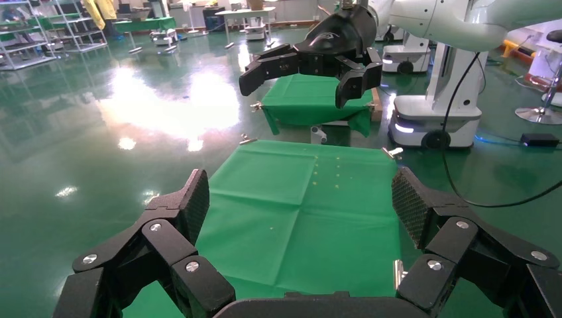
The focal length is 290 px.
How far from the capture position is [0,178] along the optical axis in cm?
214.2

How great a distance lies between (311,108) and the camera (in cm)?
147.2

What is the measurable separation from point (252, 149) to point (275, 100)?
0.527 m

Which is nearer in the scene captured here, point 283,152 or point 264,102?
point 283,152

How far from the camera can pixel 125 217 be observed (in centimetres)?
180.0

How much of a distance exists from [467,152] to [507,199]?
52.8 cm

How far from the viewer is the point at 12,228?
5.632 feet

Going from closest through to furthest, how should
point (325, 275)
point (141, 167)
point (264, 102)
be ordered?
point (325, 275) < point (264, 102) < point (141, 167)

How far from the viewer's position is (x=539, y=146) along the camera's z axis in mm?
2187

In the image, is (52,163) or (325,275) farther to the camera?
(52,163)

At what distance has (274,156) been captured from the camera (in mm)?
1035

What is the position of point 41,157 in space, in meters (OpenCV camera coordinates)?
(-2.002, -0.044, 2.380)

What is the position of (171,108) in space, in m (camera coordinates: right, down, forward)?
(-1.208, -0.599, 3.170)

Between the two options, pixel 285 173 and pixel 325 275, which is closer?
pixel 325 275

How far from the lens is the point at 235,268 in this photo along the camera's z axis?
2.139 ft

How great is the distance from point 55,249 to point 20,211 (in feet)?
1.724

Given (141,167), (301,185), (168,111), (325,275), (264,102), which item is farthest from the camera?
(168,111)

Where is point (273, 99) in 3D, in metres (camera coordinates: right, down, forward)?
(-0.044, -0.334, 1.530)

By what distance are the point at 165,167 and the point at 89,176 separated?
1.830 feet

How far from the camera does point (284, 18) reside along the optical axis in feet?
20.348

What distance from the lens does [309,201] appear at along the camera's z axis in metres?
0.833

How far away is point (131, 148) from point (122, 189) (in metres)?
0.598

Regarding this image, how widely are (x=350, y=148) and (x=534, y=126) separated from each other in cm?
242.7
